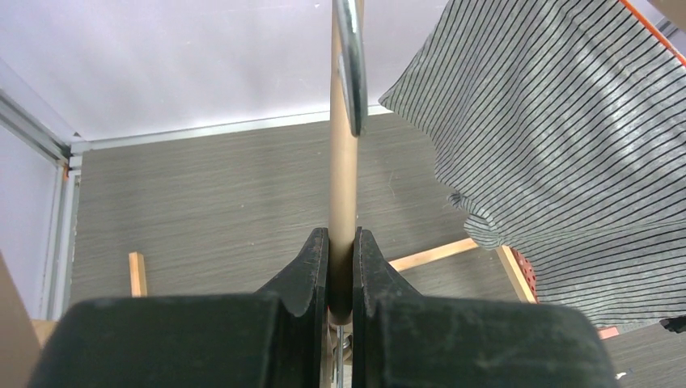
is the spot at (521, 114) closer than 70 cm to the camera Yes
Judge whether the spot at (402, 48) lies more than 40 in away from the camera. No
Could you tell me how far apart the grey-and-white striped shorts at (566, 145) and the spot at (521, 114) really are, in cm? 4 cm
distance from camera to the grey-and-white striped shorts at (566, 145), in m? 0.28 m
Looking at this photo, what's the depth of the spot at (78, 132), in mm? 623 mm
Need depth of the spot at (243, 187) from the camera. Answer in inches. 25 in
